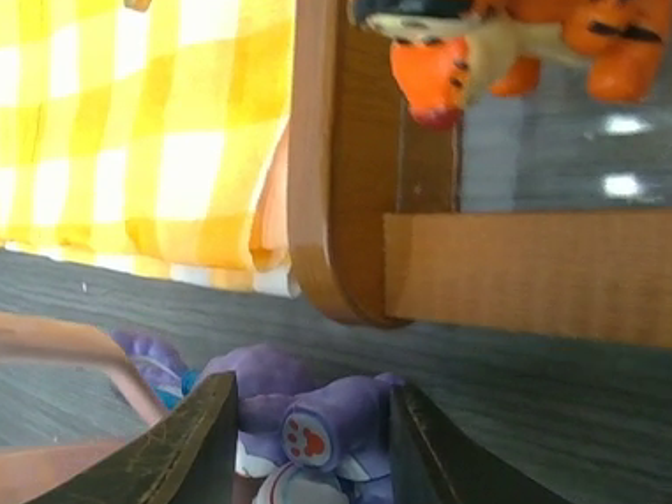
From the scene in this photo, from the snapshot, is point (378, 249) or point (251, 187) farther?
point (251, 187)

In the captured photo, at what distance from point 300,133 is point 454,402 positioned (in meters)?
0.07

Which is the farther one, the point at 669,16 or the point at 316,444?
the point at 316,444

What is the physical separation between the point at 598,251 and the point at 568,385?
3.8cm

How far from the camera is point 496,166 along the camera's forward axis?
14.1 centimetres

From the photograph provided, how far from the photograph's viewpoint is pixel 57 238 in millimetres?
267

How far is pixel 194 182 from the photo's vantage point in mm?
199

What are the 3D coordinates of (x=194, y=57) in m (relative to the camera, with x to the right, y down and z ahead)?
(-0.041, -0.057, 0.207)

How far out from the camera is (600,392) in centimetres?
12.7

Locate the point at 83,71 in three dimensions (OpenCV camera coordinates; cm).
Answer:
(-9.5, -6.8, 26.5)

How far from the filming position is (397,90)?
13.4 cm

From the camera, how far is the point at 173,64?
0.21m

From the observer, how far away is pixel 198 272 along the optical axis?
20.7 cm

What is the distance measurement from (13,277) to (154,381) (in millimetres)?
174

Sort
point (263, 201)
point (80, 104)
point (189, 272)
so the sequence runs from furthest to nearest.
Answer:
point (80, 104) → point (189, 272) → point (263, 201)

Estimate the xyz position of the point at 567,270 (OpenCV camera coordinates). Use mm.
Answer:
(36, 3, 107)

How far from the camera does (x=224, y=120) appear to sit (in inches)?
7.69

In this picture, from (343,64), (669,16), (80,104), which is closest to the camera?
(669,16)

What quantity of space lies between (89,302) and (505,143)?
0.19m

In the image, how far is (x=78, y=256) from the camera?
0.861ft

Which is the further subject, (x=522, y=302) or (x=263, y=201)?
(x=263, y=201)

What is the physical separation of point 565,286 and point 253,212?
88 millimetres

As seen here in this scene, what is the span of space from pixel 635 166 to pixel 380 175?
0.146 feet
